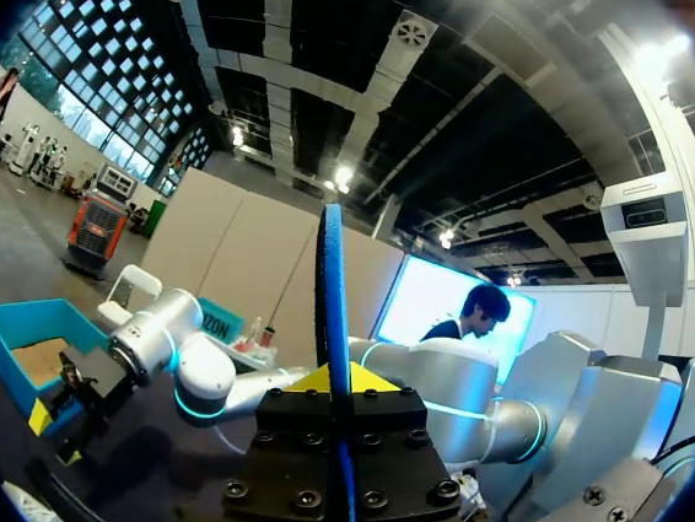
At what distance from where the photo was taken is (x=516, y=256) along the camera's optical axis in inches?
288.13

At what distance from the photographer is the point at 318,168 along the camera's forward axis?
850.1cm

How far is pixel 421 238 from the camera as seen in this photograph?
9.039 meters

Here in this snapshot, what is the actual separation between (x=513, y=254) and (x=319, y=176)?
281.29 inches

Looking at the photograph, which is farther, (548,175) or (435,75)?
(548,175)

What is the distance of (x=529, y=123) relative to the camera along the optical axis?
3.935 m

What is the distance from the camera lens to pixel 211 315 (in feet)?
5.063

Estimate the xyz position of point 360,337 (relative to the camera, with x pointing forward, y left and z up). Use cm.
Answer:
(210.0, -10.8, -63.4)

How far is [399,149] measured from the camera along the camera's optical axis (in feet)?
21.200

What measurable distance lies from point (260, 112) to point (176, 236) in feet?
22.022

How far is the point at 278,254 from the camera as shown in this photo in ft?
7.228

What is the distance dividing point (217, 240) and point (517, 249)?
852.7cm

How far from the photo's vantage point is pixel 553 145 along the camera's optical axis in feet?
12.998

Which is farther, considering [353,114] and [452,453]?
[353,114]

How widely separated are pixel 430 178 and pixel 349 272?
5.739m

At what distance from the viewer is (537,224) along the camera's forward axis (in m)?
5.880

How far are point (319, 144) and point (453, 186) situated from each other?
13.828 ft

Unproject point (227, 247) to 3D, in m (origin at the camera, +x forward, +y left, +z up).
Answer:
(2.198, 1.093, 0.126)

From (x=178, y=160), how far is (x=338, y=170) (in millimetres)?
5854

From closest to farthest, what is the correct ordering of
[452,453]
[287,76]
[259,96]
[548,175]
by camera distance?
[452,453] < [548,175] < [287,76] < [259,96]

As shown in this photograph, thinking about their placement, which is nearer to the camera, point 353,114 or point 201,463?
point 201,463

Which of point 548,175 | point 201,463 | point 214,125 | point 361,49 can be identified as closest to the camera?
point 201,463

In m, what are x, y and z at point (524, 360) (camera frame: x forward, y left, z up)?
(0.436, -0.385, -0.213)
